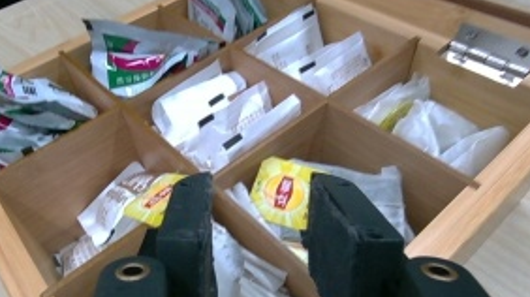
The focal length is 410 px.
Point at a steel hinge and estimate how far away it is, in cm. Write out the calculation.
Location: (495, 55)
Edges: (484, 75), (498, 34)
Size in the image = √((498 - 484)² + (75 - 34)²) = 43 px
Actual size ≈ 2.1 cm
Depth = focal length · actual size / size in the image = 410 · 2.1 / 43 = 20.0 cm
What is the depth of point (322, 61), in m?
0.219
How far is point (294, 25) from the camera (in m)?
0.238
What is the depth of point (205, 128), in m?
0.195
